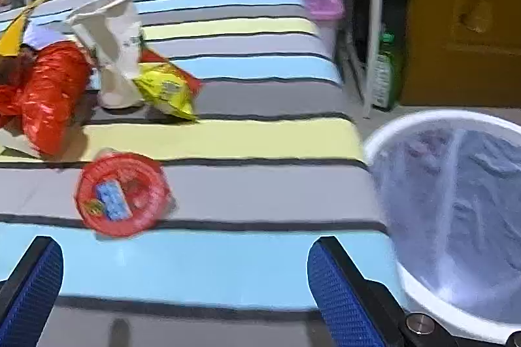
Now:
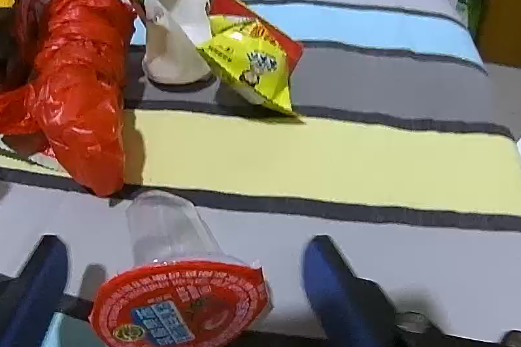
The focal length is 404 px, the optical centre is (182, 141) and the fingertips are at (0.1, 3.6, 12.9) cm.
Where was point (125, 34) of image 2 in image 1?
[84, 78]
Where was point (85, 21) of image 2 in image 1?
[62, 68]
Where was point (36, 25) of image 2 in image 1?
[24, 74]
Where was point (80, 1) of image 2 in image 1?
[59, 55]
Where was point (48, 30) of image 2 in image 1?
[39, 74]
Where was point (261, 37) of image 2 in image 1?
[171, 73]
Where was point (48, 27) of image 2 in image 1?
[39, 73]
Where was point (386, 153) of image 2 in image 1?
[252, 134]
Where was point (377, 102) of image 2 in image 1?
[250, 108]
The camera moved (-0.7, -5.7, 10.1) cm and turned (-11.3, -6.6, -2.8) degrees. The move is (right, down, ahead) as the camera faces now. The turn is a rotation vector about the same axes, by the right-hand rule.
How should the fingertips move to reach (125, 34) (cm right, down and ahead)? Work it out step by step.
Same point in image 1: (84, 78)
Lens distortion: small
Corrected for the turn = (84, 78) rotated by (11.3, 6.6, 2.8) degrees = (134, -9)
Disparity in y = -9 - 34 = -43 px
Pixels from centre = -9 - 141 = -150 px
Depth = (focal length · move down - pixels from centre · move ahead) / disparity = (404 · (-5.7) - (-150) · 10.1) / (-43) = (-2302.8 - (-1515)) / (-43) = -787.8 / (-43) = 18.3 cm
Right of the camera = (x - centre x) · depth / focal length = (125 - 182) · 18.3 / 404 = -2.6 cm
Down from the camera = (y - centre y) · depth / focal length = (34 - 141) · 18.3 / 404 = -4.8 cm
From the fingertips = (right, down, depth) - fingertips = (-2.6, -4.8, 18.3) - (0.1, 3.6, 12.9) = (-2.7, -8.4, 5.4) cm
Is that point where the fingertips would close? no
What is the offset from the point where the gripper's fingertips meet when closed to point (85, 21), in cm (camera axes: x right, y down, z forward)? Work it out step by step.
Same point in image 1: (62, 68)
Lens distortion: small
Corrected for the turn = (62, 68) rotated by (11.3, 6.6, 2.8) degrees = (112, -20)
Disparity in y = -20 - 21 = -41 px
Pixels from centre = -20 - 141 = -161 px
Depth = (focal length · move down - pixels from centre · move ahead) / disparity = (404 · (-5.7) - (-161) · 10.1) / (-41) = (-2302.8 - (-1626.1)) / (-41) = -676.7 / (-41) = 16.5 cm
Right of the camera ≈ -4.2 cm
Down from the camera ≈ -5.2 cm
From the fingertips = (right, down, depth) - fingertips = (-4.2, -5.2, 16.5) - (0.1, 3.6, 12.9) = (-4.3, -8.8, 3.6) cm
Is that point where the fingertips would close? no
